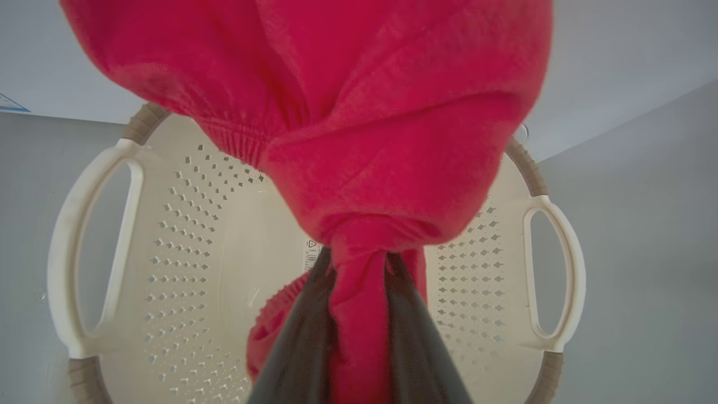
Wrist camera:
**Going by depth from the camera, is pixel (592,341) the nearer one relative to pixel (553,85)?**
no

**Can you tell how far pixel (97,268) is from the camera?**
8 inches

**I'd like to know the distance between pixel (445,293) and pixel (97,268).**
11 inches

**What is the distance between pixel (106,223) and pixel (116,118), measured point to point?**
3 inches

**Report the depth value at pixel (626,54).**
7 inches

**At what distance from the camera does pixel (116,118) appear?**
8 inches

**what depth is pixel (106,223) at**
8 inches

